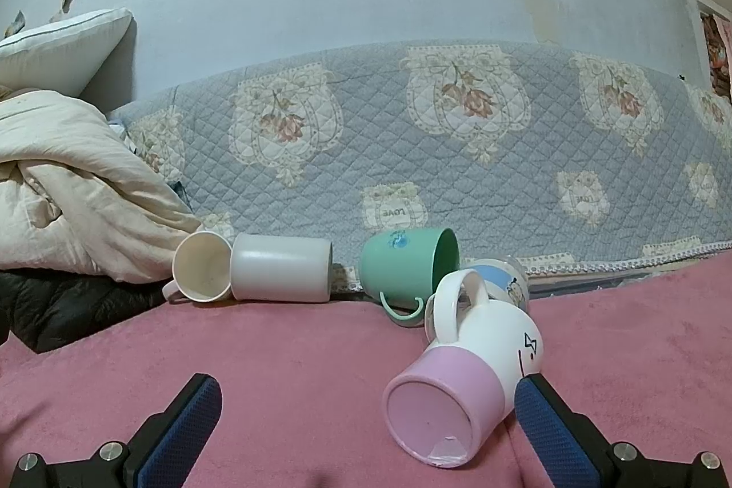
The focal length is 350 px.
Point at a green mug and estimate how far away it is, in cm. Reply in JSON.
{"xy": [407, 263], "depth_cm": 34.1}
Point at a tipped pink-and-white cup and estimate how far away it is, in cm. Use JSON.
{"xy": [464, 372], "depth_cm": 17.5}
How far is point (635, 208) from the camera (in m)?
0.432
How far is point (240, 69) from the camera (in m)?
0.514
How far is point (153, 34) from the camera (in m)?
0.541
